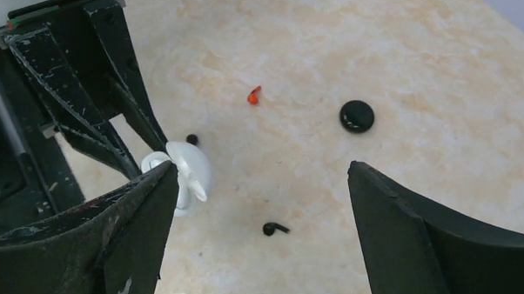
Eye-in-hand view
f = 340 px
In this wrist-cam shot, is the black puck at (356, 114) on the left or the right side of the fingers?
Right
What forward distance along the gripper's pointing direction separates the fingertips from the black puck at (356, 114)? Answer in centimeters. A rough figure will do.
Approximately 23 centimeters
